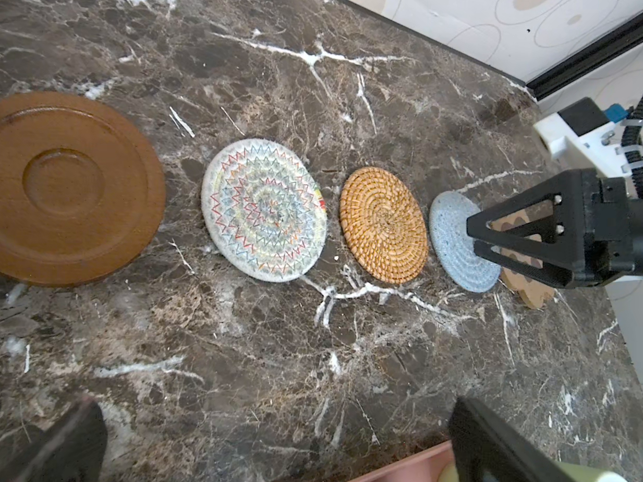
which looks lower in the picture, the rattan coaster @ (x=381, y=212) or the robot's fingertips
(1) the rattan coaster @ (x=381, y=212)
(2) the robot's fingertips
(2)
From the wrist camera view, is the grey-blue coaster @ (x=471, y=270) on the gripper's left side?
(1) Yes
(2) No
(2)
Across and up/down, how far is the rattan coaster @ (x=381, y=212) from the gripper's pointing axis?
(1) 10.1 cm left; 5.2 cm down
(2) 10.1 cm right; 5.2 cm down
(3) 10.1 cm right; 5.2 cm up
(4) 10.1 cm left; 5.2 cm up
(2)
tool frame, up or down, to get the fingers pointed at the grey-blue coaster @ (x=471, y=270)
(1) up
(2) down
(2)
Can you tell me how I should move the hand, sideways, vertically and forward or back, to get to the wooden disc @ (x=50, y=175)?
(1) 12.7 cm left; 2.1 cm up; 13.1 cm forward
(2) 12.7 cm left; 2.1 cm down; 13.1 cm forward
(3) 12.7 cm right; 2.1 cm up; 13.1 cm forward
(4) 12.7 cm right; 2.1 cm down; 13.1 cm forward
(1)
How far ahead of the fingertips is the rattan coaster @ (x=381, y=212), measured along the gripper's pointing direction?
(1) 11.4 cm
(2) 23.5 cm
(2)
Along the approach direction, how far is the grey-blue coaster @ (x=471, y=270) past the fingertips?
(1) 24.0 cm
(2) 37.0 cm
(1)
